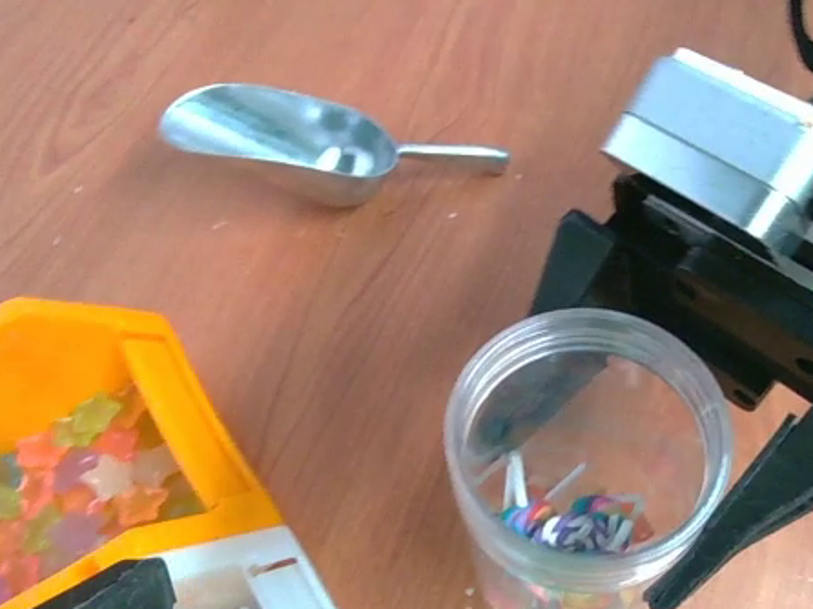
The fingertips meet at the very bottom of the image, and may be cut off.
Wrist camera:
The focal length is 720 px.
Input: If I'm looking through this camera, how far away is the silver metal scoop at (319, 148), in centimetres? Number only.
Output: 38.7
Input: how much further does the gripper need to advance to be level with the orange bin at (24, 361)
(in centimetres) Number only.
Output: 18.8
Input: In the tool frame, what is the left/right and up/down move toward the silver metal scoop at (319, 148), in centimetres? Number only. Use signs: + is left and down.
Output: (10.0, -0.7)
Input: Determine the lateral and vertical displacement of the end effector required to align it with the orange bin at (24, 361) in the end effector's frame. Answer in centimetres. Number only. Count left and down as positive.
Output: (19.6, 5.6)
